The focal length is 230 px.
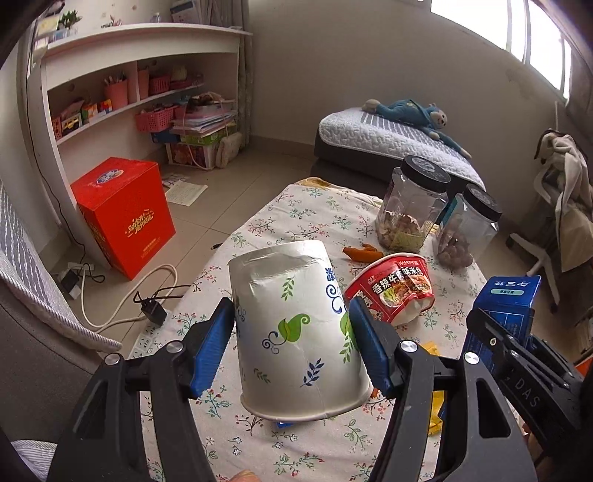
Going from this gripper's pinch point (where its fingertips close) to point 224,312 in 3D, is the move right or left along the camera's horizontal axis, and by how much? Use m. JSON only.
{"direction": "left", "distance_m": 0.032}

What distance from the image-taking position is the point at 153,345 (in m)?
0.24

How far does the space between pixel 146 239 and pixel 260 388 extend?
0.70 metres

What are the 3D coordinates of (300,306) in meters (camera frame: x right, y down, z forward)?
(0.004, 0.025, 0.091)

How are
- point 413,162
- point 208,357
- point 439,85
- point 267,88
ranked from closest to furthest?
1. point 208,357
2. point 413,162
3. point 439,85
4. point 267,88

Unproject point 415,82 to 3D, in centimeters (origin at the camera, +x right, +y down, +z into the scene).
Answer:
(60.0, -79.5, 78.0)

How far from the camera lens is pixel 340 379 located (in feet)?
0.27

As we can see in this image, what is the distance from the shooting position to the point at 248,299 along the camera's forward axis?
3.76 inches

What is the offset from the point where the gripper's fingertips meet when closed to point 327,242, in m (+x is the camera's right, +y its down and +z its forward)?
(0.063, -0.041, 0.275)

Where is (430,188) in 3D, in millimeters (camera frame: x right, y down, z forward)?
(215, -88, 302)

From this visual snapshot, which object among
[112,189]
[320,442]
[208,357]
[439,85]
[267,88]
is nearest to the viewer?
[208,357]

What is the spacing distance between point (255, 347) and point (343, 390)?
4.2 centimetres

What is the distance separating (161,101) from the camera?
34.79 inches

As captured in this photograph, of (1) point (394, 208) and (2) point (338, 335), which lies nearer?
(2) point (338, 335)

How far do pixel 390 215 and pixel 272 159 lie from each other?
3.181 feet

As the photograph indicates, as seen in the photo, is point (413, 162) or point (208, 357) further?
point (413, 162)

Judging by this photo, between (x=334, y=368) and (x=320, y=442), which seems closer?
(x=334, y=368)

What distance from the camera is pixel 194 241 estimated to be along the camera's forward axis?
737 mm

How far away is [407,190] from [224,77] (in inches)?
45.60

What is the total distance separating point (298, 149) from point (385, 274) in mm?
1109

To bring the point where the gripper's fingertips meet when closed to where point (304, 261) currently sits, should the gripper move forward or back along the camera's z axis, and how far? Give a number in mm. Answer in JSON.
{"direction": "back", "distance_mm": 32}

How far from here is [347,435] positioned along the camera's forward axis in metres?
0.19

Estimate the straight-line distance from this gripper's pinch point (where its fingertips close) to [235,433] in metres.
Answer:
0.19

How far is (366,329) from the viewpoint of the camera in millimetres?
88

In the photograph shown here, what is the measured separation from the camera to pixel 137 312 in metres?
0.52

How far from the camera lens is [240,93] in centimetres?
102.7

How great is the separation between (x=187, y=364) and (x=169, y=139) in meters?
1.25
